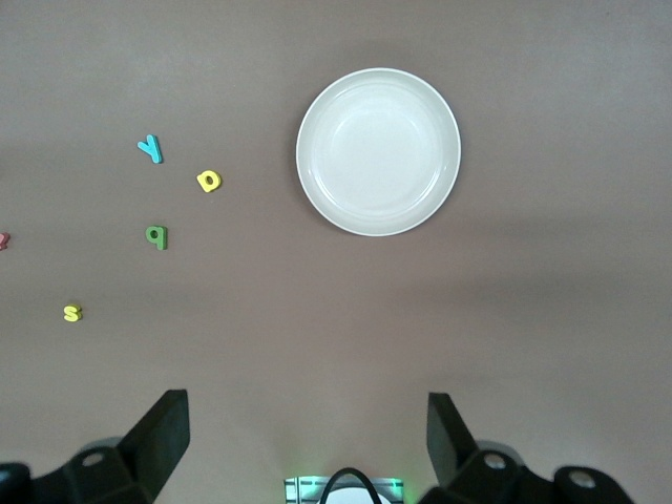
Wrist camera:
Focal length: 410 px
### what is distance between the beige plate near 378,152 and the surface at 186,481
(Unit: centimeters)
roughly 61.8 centimeters

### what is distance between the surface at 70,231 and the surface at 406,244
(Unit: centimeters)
roughly 46.0 centimeters

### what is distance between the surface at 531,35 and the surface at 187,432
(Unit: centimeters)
roughly 52.9 centimeters

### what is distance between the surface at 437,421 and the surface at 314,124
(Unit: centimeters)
roughly 41.9 centimeters

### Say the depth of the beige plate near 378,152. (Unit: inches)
19.9 inches, roughly.

